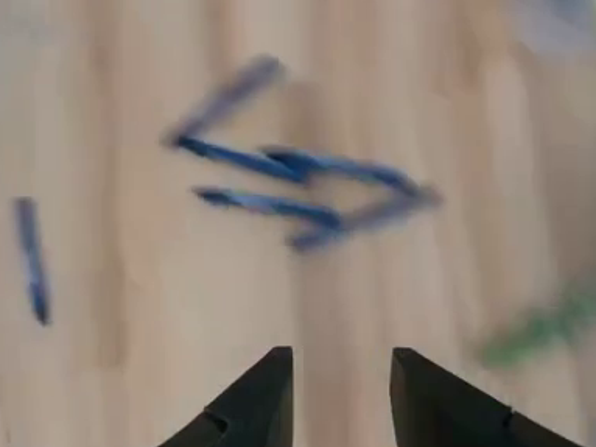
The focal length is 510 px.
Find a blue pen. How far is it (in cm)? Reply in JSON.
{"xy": [25, 206], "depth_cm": 34.1}
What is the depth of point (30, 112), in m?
0.350
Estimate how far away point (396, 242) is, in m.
0.282
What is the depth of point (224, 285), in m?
0.302
